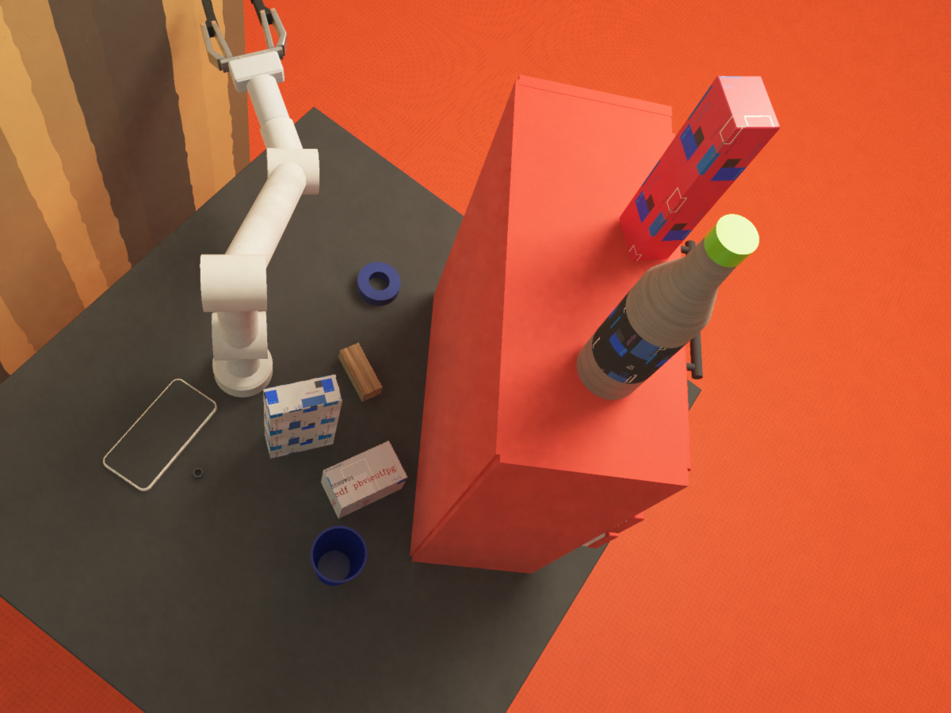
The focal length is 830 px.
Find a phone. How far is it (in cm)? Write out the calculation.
Position in the image: (160, 435)
Edge pixels: (123, 478), (197, 390)
Span in the image = sqrt((197 - 123)^2 + (478 - 390)^2) = 115 px
Physical span ≈ 14.8 cm
Depth = focal length * physical span / span in the image = 830 * 14.8 / 115 = 106.8 cm
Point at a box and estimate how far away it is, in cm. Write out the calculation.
Position in the image: (301, 415)
Edge pixels: (265, 424), (340, 408)
Span in the image = sqrt((340 - 265)^2 + (424 - 408)^2) = 77 px
Physical span ≈ 9.2 cm
Depth = focal length * physical span / span in the image = 830 * 9.2 / 77 = 99.2 cm
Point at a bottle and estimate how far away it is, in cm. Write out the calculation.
Position in the image: (663, 311)
Edge pixels: (641, 277), (697, 333)
Span in the image = sqrt((697 - 641)^2 + (333 - 277)^2) = 79 px
Physical span ≈ 5.8 cm
Depth = focal length * physical span / span in the image = 830 * 5.8 / 79 = 60.9 cm
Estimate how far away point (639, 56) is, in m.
2.906
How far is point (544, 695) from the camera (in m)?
1.996
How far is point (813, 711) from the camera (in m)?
2.125
